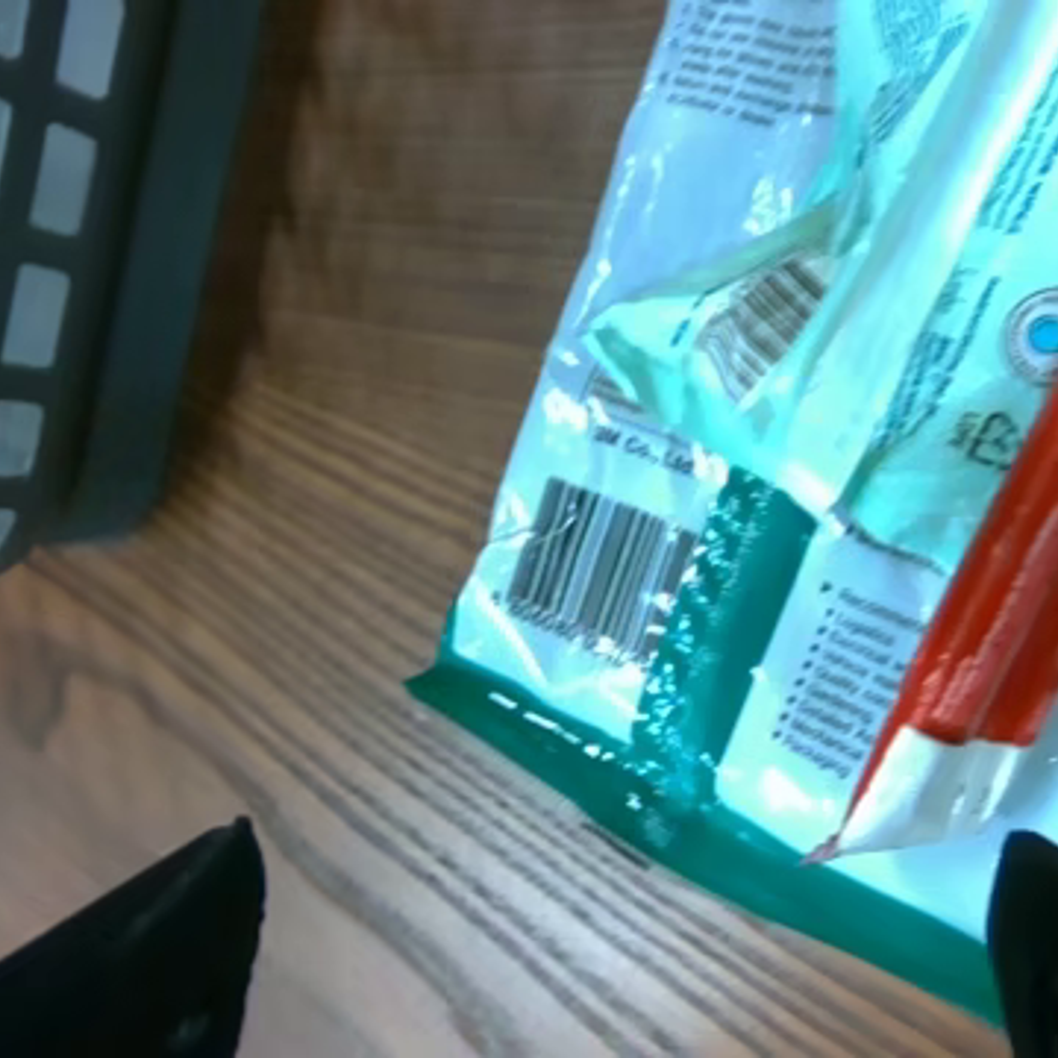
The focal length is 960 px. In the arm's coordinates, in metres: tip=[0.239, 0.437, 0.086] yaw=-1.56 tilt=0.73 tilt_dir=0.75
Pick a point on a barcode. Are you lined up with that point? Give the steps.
Barcode: at (598, 571)
Where the gripper would land if it went straight down: (874, 765)
Error right in the picture ≈ -0.057 m
Error up in the picture ≈ 0.034 m
Picture right, in the arm's axes = (cos(yaw), sin(yaw)) = (cos(-1.56), sin(-1.56)) = (0.011, -1.000)
Picture up, in the arm's axes = (-sin(yaw), cos(yaw)) = (1.000, 0.011)
Move = error right × picture right + error up × picture up = -0.057 × (0.011, -1.000) + 0.034 × (1.000, 0.011) = (0.033, 0.057) m
Goal = tip + move = (0.239, 0.437) + (0.033, 0.057) = (0.272, 0.494) m
Distance to move = √(0.033² + 0.057²) = 0.066 m
Lined up (within 0.02 m)? 0.066 ≥ 0.02, so no
